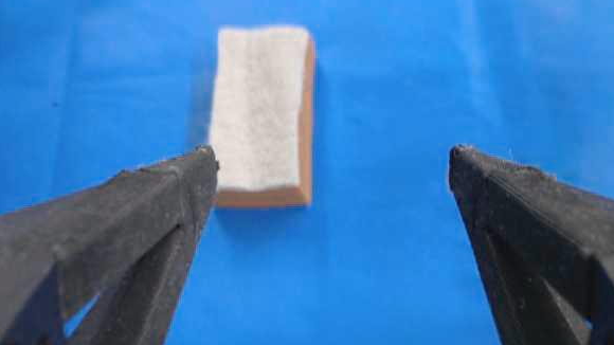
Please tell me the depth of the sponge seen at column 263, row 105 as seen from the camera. 39.2 centimetres or so.
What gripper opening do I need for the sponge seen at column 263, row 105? It measures about 6.0 centimetres.
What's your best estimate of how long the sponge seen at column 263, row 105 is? About 11.1 centimetres, I think.
